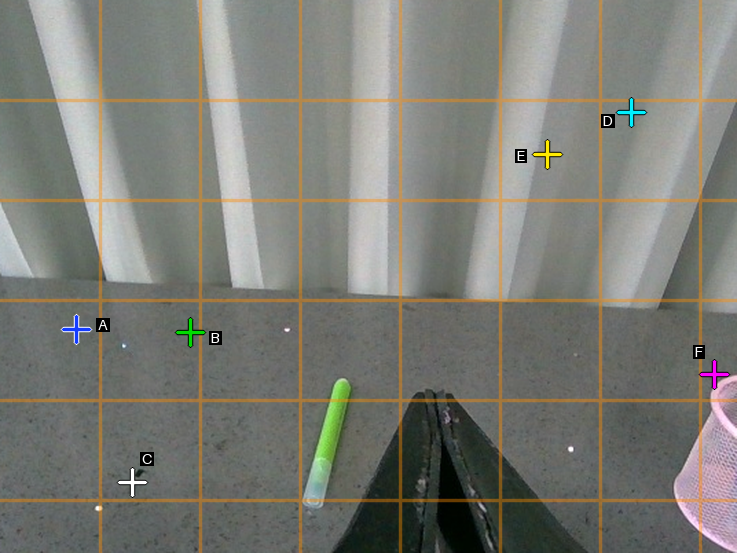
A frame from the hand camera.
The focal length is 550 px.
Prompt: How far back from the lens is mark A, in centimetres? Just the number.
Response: 59.6

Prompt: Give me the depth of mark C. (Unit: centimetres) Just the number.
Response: 41.9

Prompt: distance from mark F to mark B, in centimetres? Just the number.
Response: 56.0

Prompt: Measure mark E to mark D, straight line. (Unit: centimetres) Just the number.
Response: 10.3

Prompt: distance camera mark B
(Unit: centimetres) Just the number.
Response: 59.8

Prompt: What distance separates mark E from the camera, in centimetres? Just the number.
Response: 57.3

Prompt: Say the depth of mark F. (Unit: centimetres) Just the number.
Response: 56.4

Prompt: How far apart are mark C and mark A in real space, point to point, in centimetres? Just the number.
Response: 24.5

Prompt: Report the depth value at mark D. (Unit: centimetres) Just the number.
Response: 58.0

